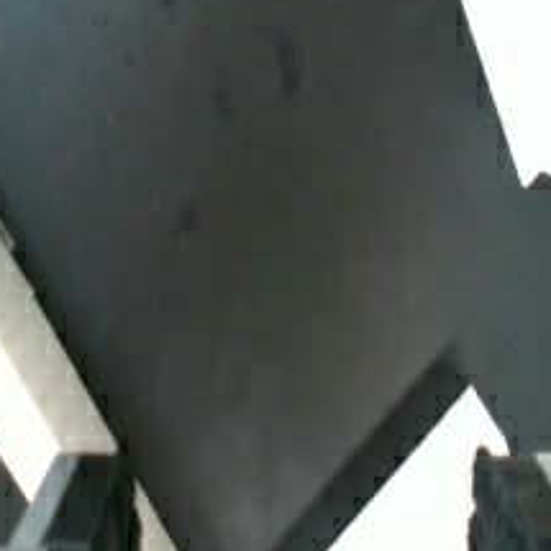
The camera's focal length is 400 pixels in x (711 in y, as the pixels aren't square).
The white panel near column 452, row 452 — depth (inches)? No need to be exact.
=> Measured from the camera, the white panel near column 452, row 452 is 8 in away.
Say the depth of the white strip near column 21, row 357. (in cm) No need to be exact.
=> The distance between the lens and the white strip near column 21, row 357 is 17 cm.
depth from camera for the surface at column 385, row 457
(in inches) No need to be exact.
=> From the lens, the surface at column 385, row 457 is about 8 in away.
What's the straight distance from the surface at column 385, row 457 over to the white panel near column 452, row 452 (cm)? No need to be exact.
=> The white panel near column 452, row 452 lies at a distance from the surface at column 385, row 457 of about 3 cm.
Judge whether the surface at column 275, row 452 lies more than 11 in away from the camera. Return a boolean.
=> False
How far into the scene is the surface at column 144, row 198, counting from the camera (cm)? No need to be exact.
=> The distance between the lens and the surface at column 144, row 198 is 18 cm.
